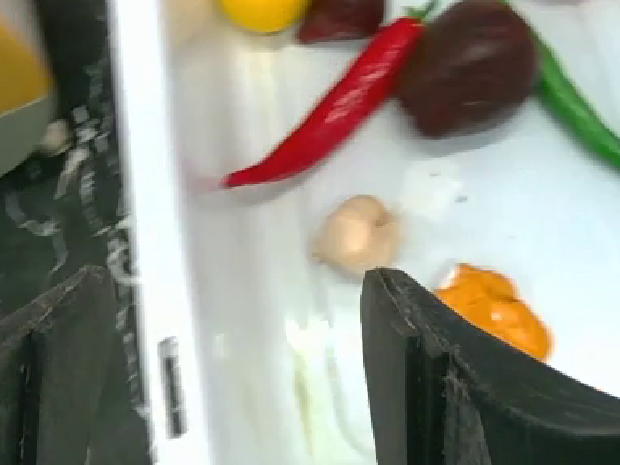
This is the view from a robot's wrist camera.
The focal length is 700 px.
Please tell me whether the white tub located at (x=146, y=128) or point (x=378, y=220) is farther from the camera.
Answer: Point (x=378, y=220)
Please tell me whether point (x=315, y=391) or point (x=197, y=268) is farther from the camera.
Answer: Point (x=315, y=391)
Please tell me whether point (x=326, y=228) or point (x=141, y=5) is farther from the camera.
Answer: Point (x=326, y=228)
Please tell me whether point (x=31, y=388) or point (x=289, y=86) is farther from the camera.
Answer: Point (x=289, y=86)
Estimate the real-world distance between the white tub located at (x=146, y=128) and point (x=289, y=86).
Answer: Roughly 17.1 cm
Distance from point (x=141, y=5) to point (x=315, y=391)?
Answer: Roughly 23.1 cm
